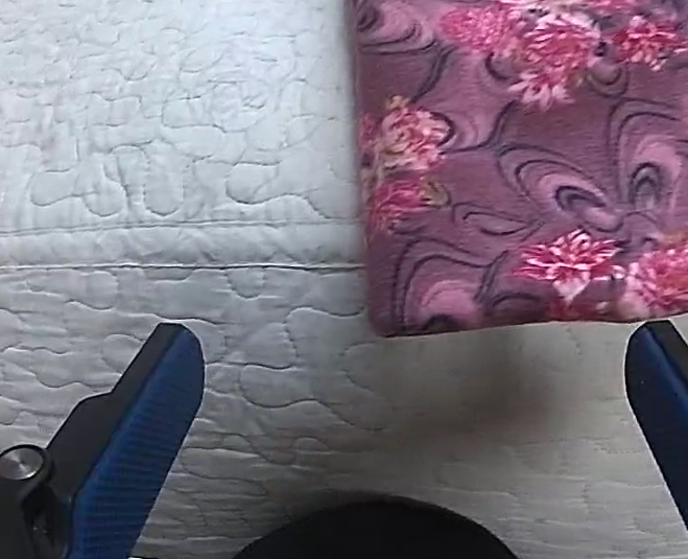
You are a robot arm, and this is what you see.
Prompt: Camera distance of the spot at pixel (x=147, y=161)?
A. 22.6 inches B. 14.4 inches C. 9.2 inches
Response: C

Prompt: Estimate the distance that separates the spot at pixel (x=400, y=274) and the spot at pixel (x=544, y=48).
A. 3.2 inches B. 1.6 inches C. 6.3 inches
Response: A

Prompt: distance from the spot at pixel (x=536, y=119) to the spot at pixel (x=221, y=336)?
A. 9.0 inches B. 17.0 inches C. 4.8 inches
Response: C

Prompt: Check whether the spot at pixel (x=544, y=48) lies at a greater depth than the spot at pixel (x=221, y=336).
A. Yes B. No
Response: B

Prompt: Is the distance from the camera to the spot at pixel (x=536, y=119) greater than the distance to the spot at pixel (x=536, y=466)?
A. No B. Yes
Response: A

Prompt: What distance separates the spot at pixel (x=321, y=433) from the spot at pixel (x=147, y=161)?
A. 4.6 inches B. 7.0 inches C. 16.3 inches D. 10.7 inches
Response: A

Prompt: depth of the spot at pixel (x=400, y=274)
A. 13.8 inches B. 6.7 inches C. 9.6 inches
Response: B

Prompt: How far does the spot at pixel (x=321, y=433) lie from the point of view of this shot?
A. 8.3 inches B. 12.7 inches C. 5.4 inches
Response: A

